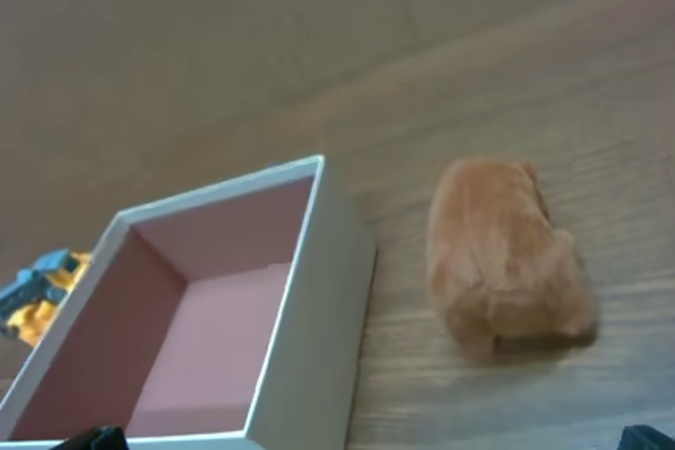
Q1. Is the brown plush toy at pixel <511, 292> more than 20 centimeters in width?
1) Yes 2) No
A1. 2)

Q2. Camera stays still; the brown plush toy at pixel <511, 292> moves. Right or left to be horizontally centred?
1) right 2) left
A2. 2)

